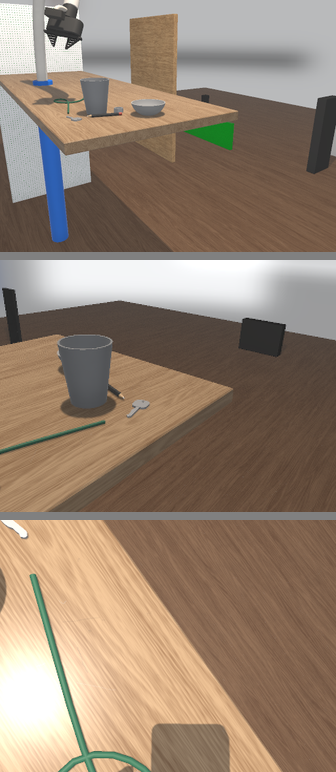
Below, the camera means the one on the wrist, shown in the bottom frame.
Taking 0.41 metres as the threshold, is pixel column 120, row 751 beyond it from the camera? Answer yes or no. no
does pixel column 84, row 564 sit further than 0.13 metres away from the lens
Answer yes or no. yes
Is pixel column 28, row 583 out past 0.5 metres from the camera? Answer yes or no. no
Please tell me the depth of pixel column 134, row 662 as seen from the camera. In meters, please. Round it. 0.28 metres
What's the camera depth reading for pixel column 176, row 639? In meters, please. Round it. 0.29 metres
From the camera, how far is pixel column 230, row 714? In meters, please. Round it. 0.28 metres
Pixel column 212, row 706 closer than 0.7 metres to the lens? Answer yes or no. yes
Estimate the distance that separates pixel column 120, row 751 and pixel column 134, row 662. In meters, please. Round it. 0.07 metres
